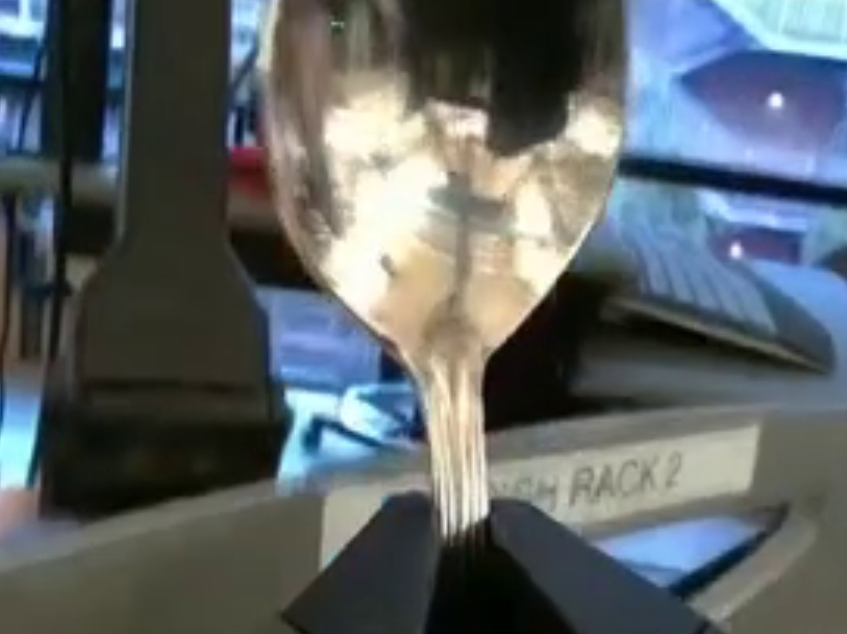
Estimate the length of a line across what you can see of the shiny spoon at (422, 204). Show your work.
Actual size ~ 3.9 cm
Edge pixels: (273, 204), (604, 204)
Size in pixels = 604 - 273 = 331 px
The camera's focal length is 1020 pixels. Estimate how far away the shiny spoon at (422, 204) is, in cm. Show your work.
Distance = focal length * actual size / size in pixels = 1020 * 3.9 / 331 = 12.0 cm
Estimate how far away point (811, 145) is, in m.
2.929
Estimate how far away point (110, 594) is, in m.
0.112
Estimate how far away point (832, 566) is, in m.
0.216
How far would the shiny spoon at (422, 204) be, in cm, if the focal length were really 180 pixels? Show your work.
Distance = focal length * actual size / size in pixels = 180 * 3.9 / 331 = 2.1 cm
